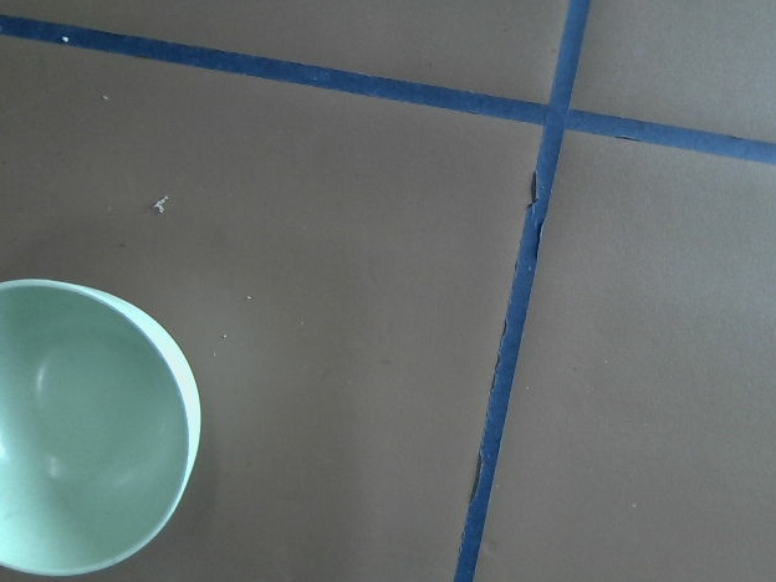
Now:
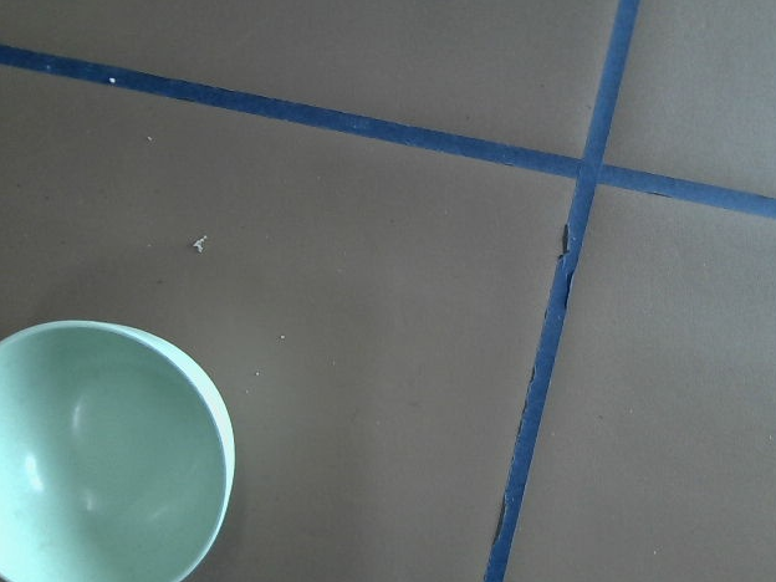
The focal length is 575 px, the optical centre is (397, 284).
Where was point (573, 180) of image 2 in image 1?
[540, 127]
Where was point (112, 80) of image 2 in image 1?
[65, 39]
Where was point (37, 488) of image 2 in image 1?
[4, 457]
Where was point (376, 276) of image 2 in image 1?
[342, 232]
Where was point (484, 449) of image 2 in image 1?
[458, 406]
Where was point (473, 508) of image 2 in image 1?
[448, 466]
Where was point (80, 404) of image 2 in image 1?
[43, 373]
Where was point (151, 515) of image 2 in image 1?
[119, 482]
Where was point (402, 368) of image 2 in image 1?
[372, 326]
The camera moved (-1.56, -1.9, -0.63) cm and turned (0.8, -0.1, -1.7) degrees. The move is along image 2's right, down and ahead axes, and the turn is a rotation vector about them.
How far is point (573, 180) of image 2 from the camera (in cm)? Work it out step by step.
Match in image 1: (540, 127)
Lens distortion: small
With the camera's turn undone = (540, 127) rotated by (-0.8, 0.1, 1.7) degrees = (545, 140)
Parallax in y = 140 − 180 = -40 px
Pixels from centre = 140 − 284 = -144 px
Depth = (focal length × move down − pixels from centre × move ahead) ÷ parallax = (575 × (-1.9) − (-144) × (-0.63)) ÷ (-40) = (-1092.5 − 90.72) ÷ (-40) = -1183.22 ÷ (-40) = 29.6 cm
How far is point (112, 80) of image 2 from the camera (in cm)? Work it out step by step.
Match in image 1: (65, 39)
Lens distortion: small
With the camera's turn undone = (65, 39) rotated by (-0.8, 0.1, 1.7) degrees = (76, 39)
Parallax in y = 39 − 80 = -41 px
Pixels from centre = 39 − 284 = -245 px
Depth = (focal length × move down − pixels from centre × move ahead) ÷ parallax = (575 × (-1.9) − (-245) × (-0.63)) ÷ (-41) = (-1092.5 − 154.35) ÷ (-41) = -1246.85 ÷ (-41) = 30.4 cm
